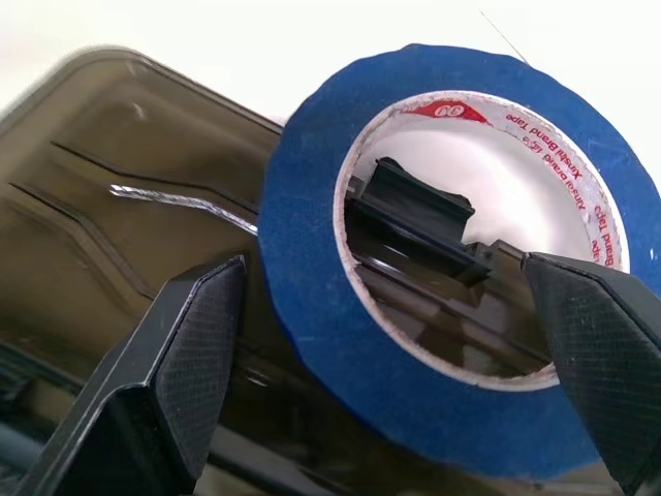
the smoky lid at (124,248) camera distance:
9.8 centimeters
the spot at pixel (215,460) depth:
8.5 centimeters
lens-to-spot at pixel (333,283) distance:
9.2 centimeters
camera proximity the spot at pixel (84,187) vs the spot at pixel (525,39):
The spot at pixel (84,187)
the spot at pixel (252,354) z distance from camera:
9.9 centimeters
